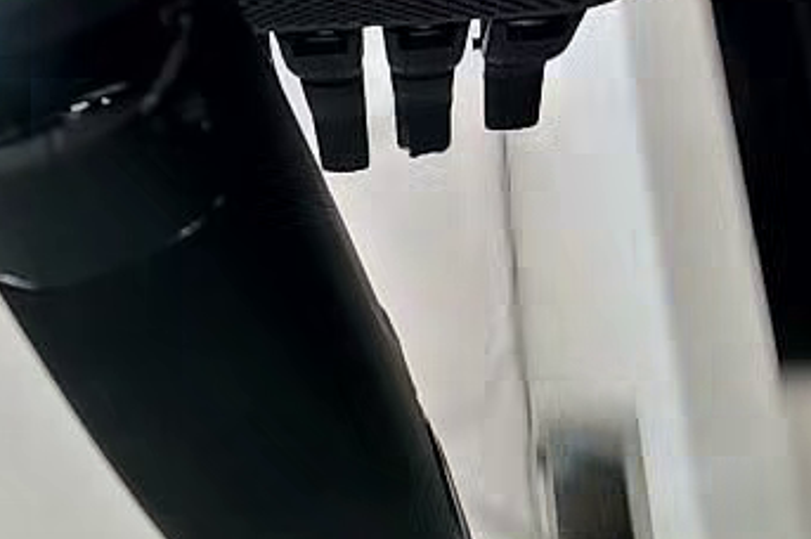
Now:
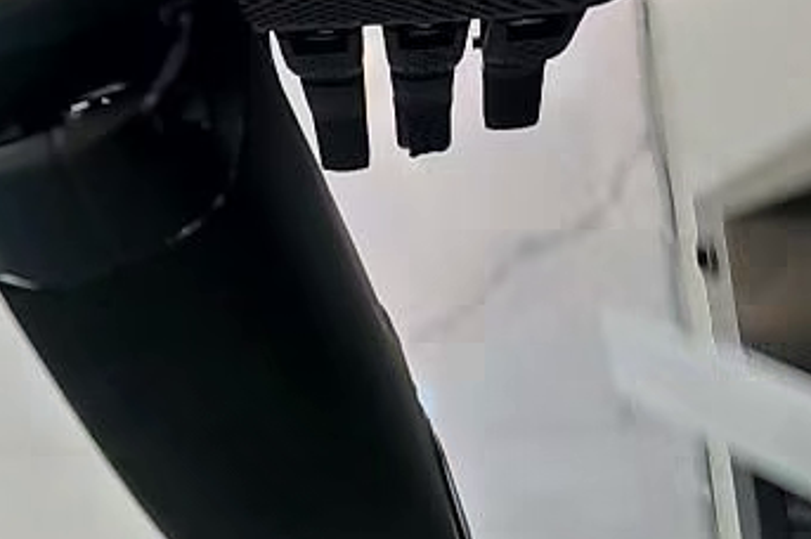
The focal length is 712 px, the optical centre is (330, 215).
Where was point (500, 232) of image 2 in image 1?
hidden
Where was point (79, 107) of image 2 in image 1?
on the gripper
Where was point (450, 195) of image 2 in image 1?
hidden
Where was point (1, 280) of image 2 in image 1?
on the gripper
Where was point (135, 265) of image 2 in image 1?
on the gripper
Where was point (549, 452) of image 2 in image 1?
out of view
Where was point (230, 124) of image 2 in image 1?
on the gripper
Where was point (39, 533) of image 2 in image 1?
out of view
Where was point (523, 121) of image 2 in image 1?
on the gripper
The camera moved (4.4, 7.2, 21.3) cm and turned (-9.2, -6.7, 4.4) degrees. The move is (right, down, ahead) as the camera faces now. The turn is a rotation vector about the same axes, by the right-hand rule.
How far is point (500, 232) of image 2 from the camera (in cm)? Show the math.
Same point in image 1: hidden, so can't triangulate
Estimated depth ≈ 59.3 cm
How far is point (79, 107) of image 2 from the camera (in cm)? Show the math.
Same point in image 1: it moves with the camera, so can't triangulate
Estimated depth ≈ 5.9 cm
